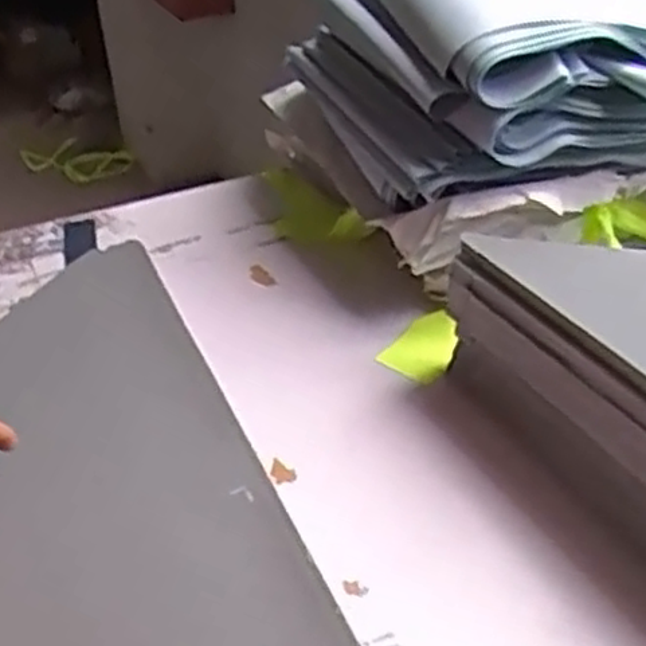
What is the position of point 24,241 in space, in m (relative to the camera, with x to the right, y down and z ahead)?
(-0.342, -0.094, 1.069)

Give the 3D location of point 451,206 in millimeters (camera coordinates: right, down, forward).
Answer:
(120, -109, 858)

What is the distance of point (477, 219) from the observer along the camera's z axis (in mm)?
857

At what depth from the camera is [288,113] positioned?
1089mm

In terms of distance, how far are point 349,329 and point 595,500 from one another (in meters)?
0.32

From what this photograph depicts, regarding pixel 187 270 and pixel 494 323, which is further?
pixel 187 270

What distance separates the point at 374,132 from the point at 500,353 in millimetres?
285

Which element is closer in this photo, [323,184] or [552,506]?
[552,506]

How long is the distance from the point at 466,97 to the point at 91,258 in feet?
1.46

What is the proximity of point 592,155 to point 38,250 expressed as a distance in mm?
612

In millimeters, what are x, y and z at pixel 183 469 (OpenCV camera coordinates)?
(-109, 114, 723)

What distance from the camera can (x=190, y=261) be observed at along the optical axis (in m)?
1.04

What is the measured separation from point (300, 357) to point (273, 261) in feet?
0.49

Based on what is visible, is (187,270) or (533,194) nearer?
(533,194)

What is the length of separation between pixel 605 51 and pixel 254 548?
54.7 cm

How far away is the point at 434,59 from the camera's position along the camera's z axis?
0.83 m

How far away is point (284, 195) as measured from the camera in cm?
114.1

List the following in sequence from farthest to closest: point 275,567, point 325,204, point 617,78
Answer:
1. point 325,204
2. point 617,78
3. point 275,567

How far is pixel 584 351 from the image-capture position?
0.65 m

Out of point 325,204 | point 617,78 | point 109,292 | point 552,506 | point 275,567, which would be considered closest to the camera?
point 275,567

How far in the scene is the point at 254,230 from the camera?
1094 millimetres

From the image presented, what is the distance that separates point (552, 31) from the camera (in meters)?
0.80

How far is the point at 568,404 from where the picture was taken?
0.69 meters
